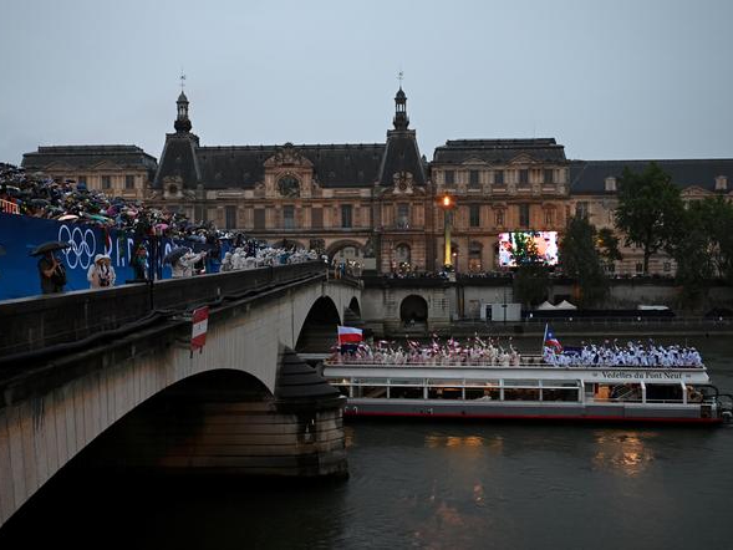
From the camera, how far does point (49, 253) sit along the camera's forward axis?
1527cm

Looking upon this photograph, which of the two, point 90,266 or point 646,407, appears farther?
point 646,407

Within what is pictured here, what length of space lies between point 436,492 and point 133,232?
13.5 meters

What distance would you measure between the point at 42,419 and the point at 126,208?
26.4m

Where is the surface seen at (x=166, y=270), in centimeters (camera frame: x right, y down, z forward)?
(-625, -14, 2864)

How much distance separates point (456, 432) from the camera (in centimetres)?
4150

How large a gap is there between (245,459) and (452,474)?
7754 millimetres

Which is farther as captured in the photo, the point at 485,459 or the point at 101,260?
the point at 485,459

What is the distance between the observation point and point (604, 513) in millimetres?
28556

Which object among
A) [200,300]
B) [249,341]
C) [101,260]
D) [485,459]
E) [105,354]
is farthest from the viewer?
[485,459]

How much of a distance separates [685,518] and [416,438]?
14.1 m

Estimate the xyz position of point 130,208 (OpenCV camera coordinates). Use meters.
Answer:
(-10.13, -2.85, 39.30)

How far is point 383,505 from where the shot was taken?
2911cm

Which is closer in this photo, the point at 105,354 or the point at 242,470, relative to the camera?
the point at 105,354

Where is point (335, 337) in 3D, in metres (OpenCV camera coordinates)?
(-2.14, 4.32, 63.24)

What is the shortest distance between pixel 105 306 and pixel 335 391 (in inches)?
661

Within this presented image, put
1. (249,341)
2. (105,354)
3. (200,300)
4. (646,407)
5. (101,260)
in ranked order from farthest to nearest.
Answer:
(646,407)
(249,341)
(200,300)
(101,260)
(105,354)

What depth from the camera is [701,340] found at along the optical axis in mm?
78089

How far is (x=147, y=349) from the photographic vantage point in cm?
1730

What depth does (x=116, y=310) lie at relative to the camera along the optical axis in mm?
16545

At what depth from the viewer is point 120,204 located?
38.3 meters

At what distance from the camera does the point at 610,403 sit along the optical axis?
43.0m

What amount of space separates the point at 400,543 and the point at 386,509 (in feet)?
9.56
